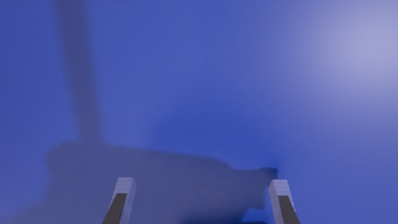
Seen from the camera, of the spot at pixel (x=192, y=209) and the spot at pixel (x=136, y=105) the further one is the spot at pixel (x=192, y=209).
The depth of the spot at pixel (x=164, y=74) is 12.7 cm.
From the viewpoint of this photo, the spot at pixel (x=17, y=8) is 12.7 cm away.
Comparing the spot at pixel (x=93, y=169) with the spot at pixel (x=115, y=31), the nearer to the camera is the spot at pixel (x=115, y=31).
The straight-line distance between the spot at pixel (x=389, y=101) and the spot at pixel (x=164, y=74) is 11.3 cm.
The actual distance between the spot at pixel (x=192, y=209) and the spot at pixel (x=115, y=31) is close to 12.4 cm.
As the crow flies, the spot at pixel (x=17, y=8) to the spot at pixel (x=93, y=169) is 10.5 cm.
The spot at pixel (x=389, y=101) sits 10.9 cm from the camera.
